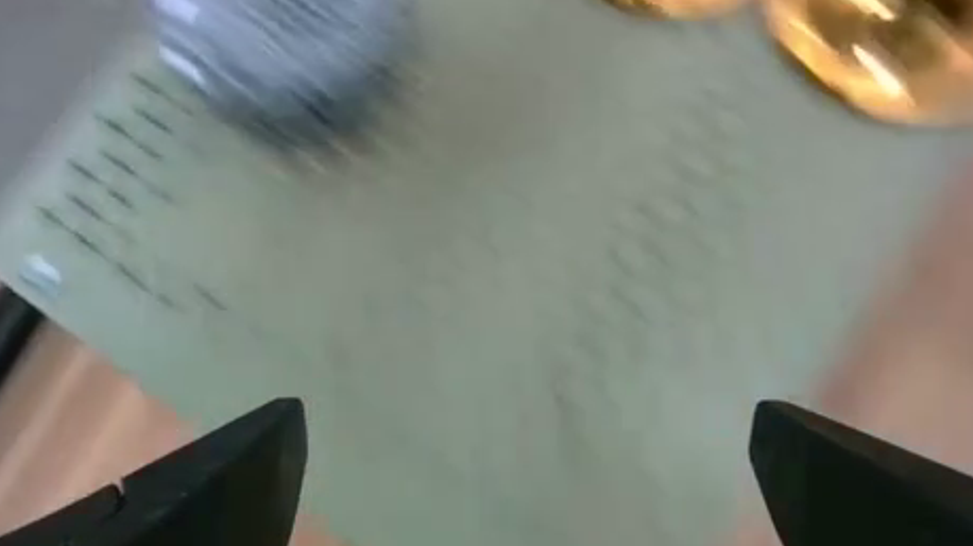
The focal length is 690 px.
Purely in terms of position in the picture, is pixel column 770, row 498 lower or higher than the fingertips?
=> Lower.
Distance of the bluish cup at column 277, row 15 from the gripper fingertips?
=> 115 mm.
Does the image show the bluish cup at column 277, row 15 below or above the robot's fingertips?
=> Above.
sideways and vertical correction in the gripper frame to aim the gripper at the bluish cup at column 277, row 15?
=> Left 56 mm, then up 65 mm.
